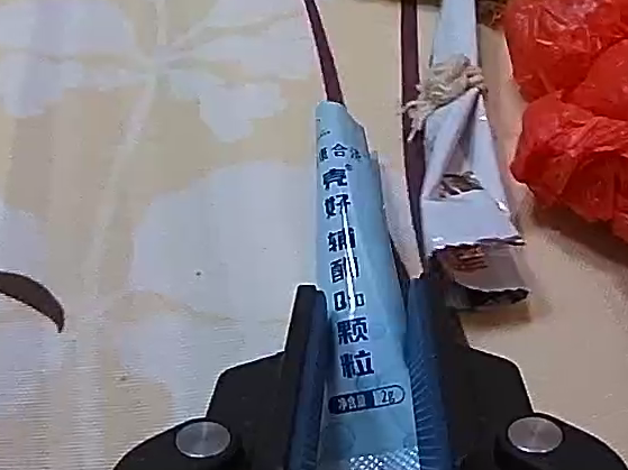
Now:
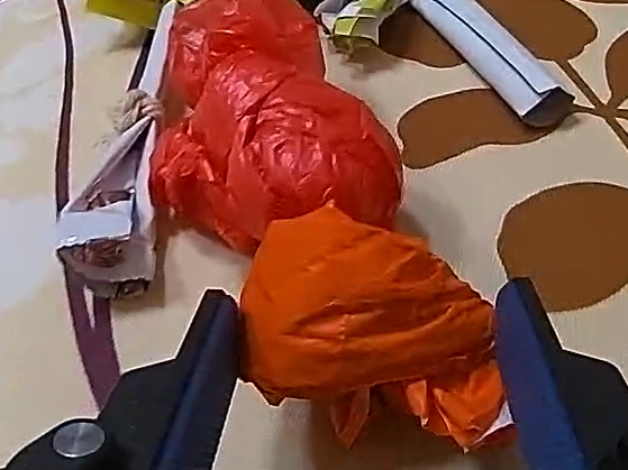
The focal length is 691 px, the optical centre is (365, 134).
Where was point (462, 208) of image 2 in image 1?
out of view
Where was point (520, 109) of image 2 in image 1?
out of view
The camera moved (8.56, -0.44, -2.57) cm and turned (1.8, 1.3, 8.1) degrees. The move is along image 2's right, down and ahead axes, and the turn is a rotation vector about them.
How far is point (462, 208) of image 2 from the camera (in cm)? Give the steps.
Match in image 1: out of view, so can't triangulate
Depth by eye ≈ 18.0 cm
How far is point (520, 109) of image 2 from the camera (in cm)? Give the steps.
Match in image 1: out of view, so can't triangulate
Depth by eye ≈ 19.9 cm
